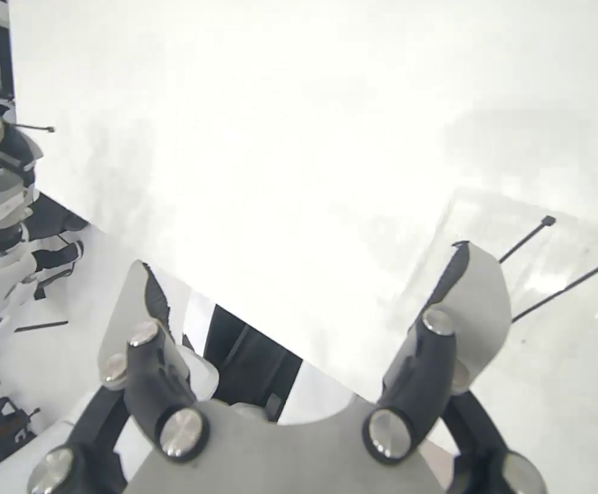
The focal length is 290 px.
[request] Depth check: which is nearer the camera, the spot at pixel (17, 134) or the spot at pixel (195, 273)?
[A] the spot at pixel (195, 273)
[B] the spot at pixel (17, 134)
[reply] B
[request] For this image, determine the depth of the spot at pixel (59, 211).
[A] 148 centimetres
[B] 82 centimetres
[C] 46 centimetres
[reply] A
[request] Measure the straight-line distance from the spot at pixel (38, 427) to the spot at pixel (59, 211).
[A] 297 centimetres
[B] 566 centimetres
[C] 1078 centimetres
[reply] A
